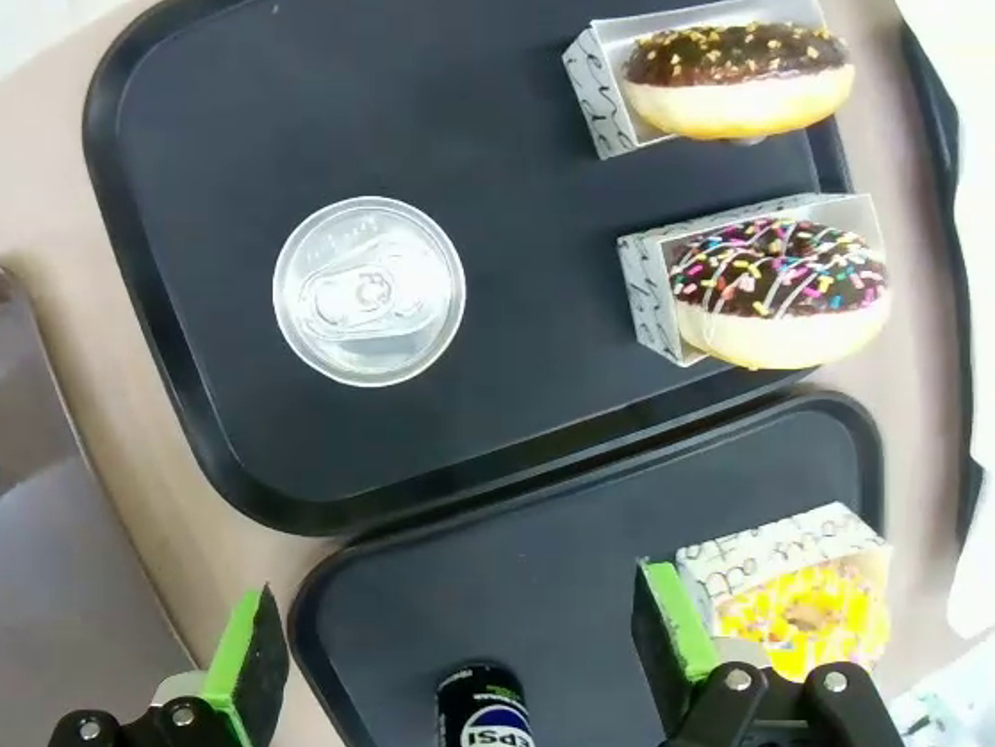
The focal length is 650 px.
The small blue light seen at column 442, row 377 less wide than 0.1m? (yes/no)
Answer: not in this picture
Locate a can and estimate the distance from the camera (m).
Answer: column 368, row 291, 0.283m
